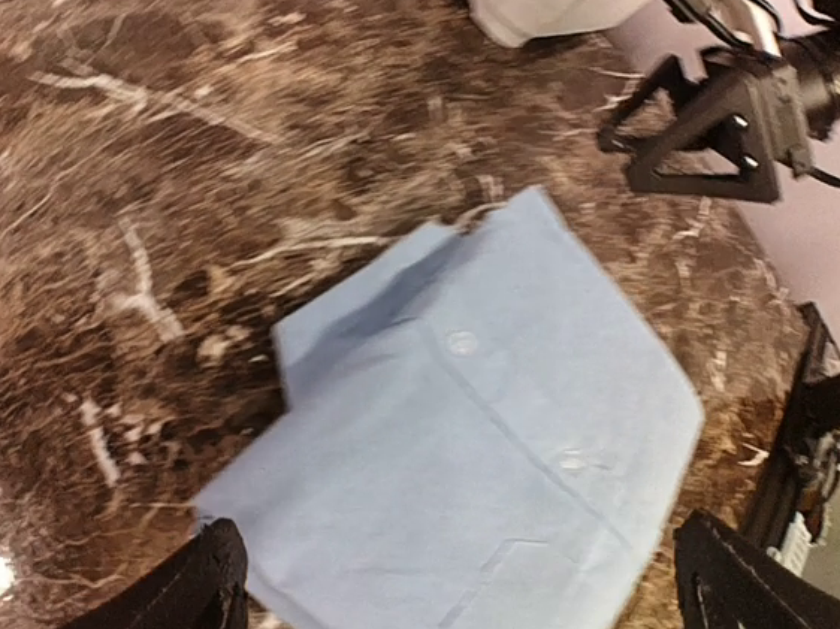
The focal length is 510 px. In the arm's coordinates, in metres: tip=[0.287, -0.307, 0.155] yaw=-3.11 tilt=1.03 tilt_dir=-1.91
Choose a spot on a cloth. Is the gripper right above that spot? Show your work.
Cloth: pixel (468, 474)
Going straight down, the gripper lands at: (319, 541)
Error right in the image ~ 0.067 m
Error up in the image ~ 0.032 m
Image right, in the arm's axes = (cos(yaw), sin(yaw)) = (cos(-3.11), sin(-3.11)) = (-1.000, -0.032)
Image up, in the arm's axes = (-sin(yaw), cos(yaw)) = (0.032, -1.000)
Move = error right * image right + error up * image up = 0.067 * (-1.000, -0.032) + 0.032 * (0.032, -1.000) = (-0.066, -0.034) m
New position = tip + move = (0.287, -0.307) + (-0.066, -0.034) = (0.221, -0.341) m
Length of the move = sqrt((-0.066)**2 + (-0.034)**2) = 0.074 m
Lined up (within 0.02 m)? 0.074 >= 0.02, so no
